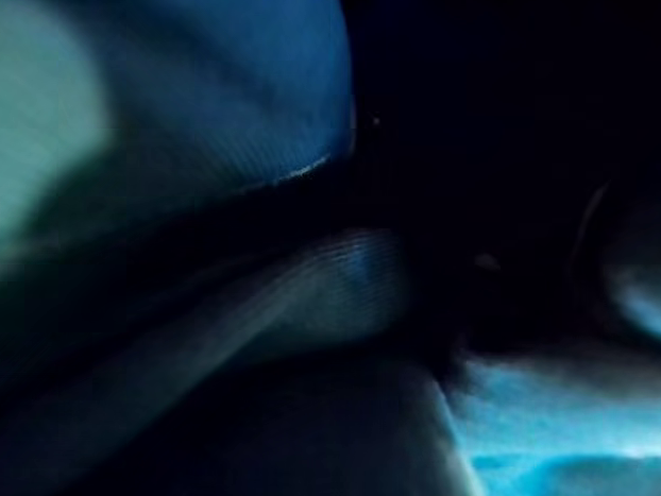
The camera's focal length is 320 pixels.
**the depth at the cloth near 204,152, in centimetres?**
3.8

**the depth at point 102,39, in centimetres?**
3.3

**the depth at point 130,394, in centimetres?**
3.3

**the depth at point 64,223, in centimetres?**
3.5

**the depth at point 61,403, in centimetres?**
3.0

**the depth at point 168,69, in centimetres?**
3.6

